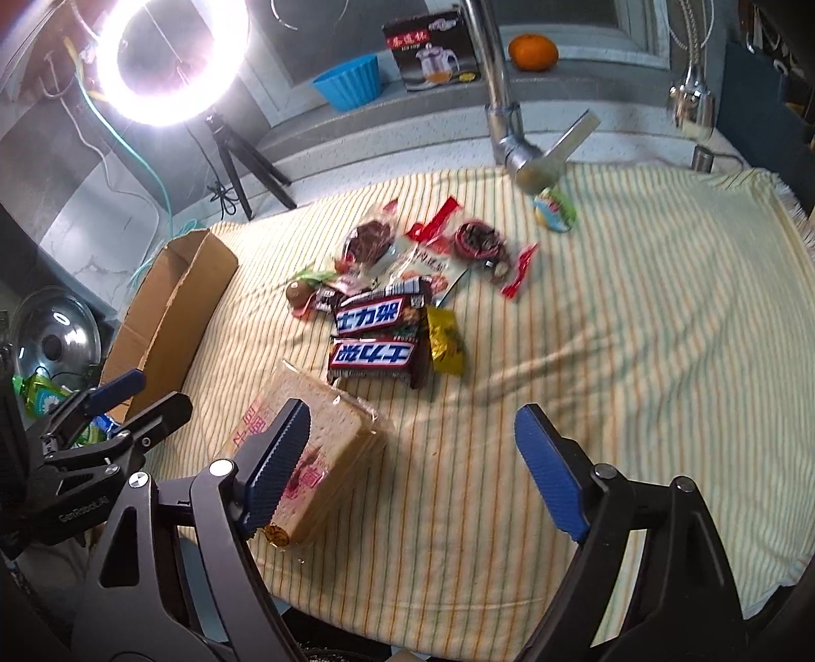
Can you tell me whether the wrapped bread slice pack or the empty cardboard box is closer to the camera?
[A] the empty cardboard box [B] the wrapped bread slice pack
[B] the wrapped bread slice pack
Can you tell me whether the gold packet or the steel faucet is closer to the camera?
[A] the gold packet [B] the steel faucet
[A] the gold packet
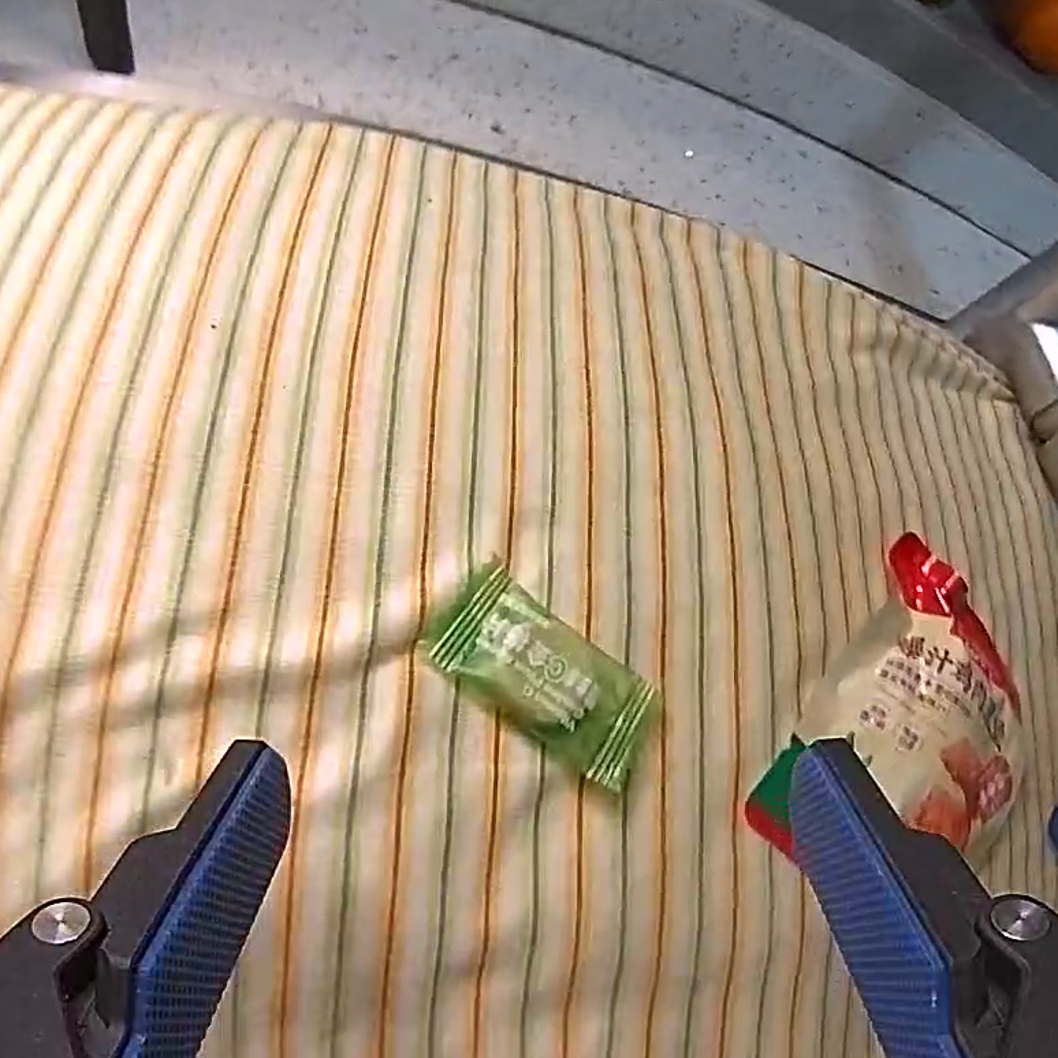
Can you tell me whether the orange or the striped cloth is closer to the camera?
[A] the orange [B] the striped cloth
[B] the striped cloth
